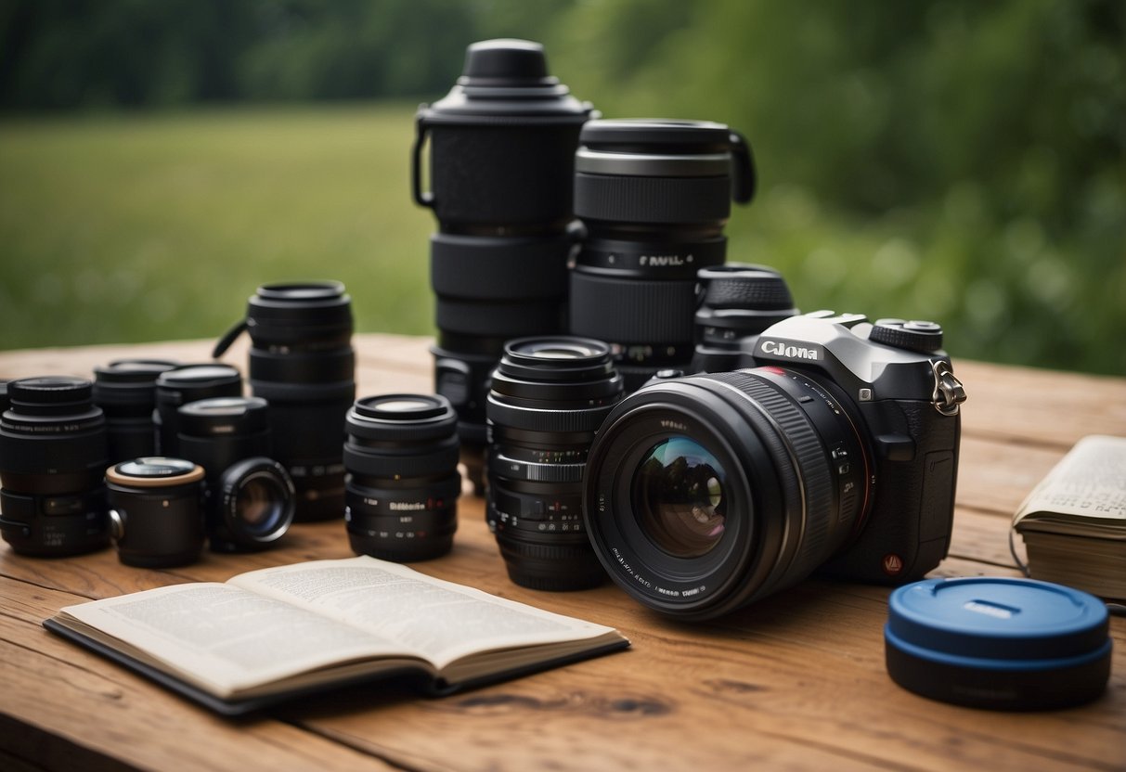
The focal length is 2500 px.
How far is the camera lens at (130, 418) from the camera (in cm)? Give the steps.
Endpoints: (133, 359), (133, 459)
Physical size ≈ 4.4 cm
Size in the image = 459 - 359 = 100 px
Distance from the camera = focal length * physical size / size in the image = 2500 * 4.4 / 100 = 110.0 cm
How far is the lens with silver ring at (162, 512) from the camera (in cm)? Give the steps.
Endpoints: (155, 456), (155, 568)
Physical size ≈ 4.7 cm
Size in the image = 568 - 456 = 112 px
Distance from the camera = focal length * physical size / size in the image = 2500 * 4.7 / 112 = 104.9 cm
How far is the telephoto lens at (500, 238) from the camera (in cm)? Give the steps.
Endpoints: (531, 42), (477, 494)
Physical size ≈ 20.8 cm
Size in the image = sqrt((531 - 477)^2 + (494 - 42)^2) = 455 px
Distance from the camera = focal length * physical size / size in the image = 2500 * 20.8 / 455 = 114.3 cm
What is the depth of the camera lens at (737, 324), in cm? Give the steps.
Endpoints: (736, 263), (736, 370)
Physical size ≈ 4.5 cm
Size in the image = 370 - 263 = 107 px
Distance from the camera = focal length * physical size / size in the image = 2500 * 4.5 / 107 = 105.1 cm
